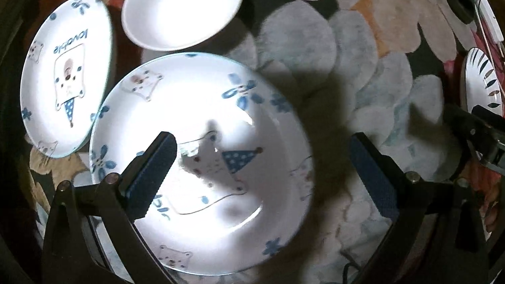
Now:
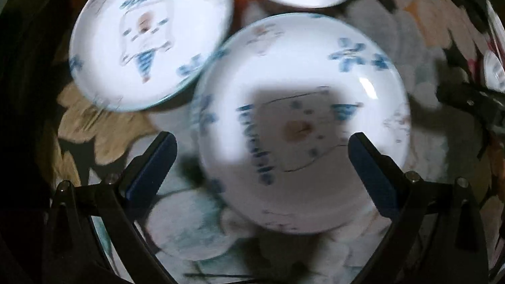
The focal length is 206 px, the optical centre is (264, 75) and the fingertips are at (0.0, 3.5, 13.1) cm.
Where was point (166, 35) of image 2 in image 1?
[81, 82]
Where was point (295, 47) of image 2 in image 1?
[179, 89]
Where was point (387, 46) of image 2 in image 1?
[315, 66]
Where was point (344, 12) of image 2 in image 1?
[257, 29]
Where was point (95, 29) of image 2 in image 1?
[37, 77]
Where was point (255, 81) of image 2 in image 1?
[144, 128]
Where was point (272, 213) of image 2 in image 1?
[168, 248]
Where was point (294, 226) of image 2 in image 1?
[183, 263]
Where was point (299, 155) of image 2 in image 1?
[191, 200]
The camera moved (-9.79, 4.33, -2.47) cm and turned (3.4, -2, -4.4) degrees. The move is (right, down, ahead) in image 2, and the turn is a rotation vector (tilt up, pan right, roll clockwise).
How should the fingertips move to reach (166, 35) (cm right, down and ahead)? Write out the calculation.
Match in image 1: (81, 82)
Lens distortion: too large to triangulate
Depth by eye ≈ 19.3 cm
Right of the camera ≈ -10.1 cm
Down from the camera ≈ -4.1 cm
Offset = (right, down, depth) - fingertips = (-10.1, -4.1, 19.3) - (0.0, 3.5, 13.1) = (-10.1, -7.6, 6.2) cm
Would the fingertips close on that exact spot? no
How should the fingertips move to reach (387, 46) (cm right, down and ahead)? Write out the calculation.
Match in image 1: (315, 66)
Lens distortion: too large to triangulate
Depth by eye ≈ 22.4 cm
Right of the camera ≈ 15.4 cm
Down from the camera ≈ -3.6 cm
Offset = (right, down, depth) - fingertips = (15.4, -3.6, 22.4) - (0.0, 3.5, 13.1) = (15.4, -7.1, 9.3) cm
Would the fingertips close on that exact spot? no
